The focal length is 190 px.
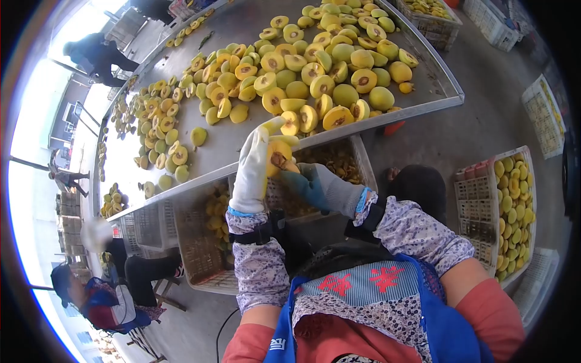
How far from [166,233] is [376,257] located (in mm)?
882

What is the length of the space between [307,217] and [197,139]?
15.44 inches

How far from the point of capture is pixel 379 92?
35.5 cm

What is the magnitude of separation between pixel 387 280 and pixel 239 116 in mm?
482

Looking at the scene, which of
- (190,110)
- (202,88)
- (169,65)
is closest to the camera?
(202,88)

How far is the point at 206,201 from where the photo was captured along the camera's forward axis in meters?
0.83

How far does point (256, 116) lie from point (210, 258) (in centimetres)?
72.8

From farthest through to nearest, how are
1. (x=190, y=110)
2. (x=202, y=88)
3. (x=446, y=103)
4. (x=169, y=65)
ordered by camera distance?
(x=169, y=65)
(x=190, y=110)
(x=202, y=88)
(x=446, y=103)

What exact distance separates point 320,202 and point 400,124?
576mm

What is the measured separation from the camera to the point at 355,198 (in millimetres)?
278

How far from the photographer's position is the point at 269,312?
9.27 inches

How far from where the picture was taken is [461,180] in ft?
1.66

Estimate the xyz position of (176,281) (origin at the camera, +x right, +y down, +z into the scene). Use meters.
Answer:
(-0.809, 0.743, 0.938)

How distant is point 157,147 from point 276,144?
52.5 centimetres

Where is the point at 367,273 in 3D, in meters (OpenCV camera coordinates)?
(0.110, 0.147, 0.231)

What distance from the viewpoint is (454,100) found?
0.875 ft

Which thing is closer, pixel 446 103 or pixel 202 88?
pixel 446 103

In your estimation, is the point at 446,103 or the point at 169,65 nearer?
the point at 446,103

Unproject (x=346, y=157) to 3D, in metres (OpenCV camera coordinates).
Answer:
(0.199, -0.062, 0.681)

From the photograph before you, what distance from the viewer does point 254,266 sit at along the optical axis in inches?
11.35

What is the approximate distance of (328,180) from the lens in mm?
294

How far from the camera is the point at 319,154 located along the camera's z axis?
70.8cm
